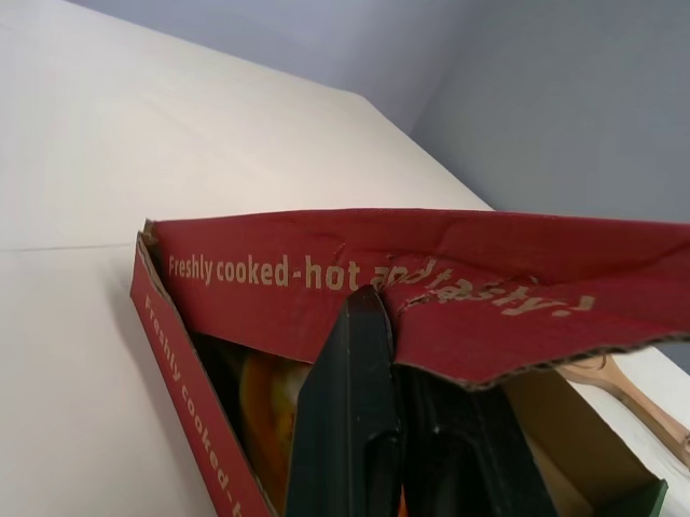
Query: How far off is the spot at pixel column 237, row 453 from whoever took this picture?
Options: 13.6cm | 27.7cm | 56.7cm
Result: 13.6cm
Query: How far off is the spot at pixel column 265, row 439 from whoever took this picture?
Options: 4.9cm | 17.4cm | 32.8cm | 9.2cm
Result: 17.4cm
Query: How far off is the spot at pixel column 96, row 362 from whoever took this picture?
Options: 17.6cm | 8.8cm
Result: 17.6cm
Query: How far off is the spot at pixel column 437, row 254 from whoever took this picture?
Options: 8.9cm | 4.4cm
Result: 8.9cm
Query: How far off is the spot at pixel column 381, row 383 from whoever took this picture?
Options: 1.7cm | 3.2cm | 6.1cm | 11.5cm
Result: 6.1cm
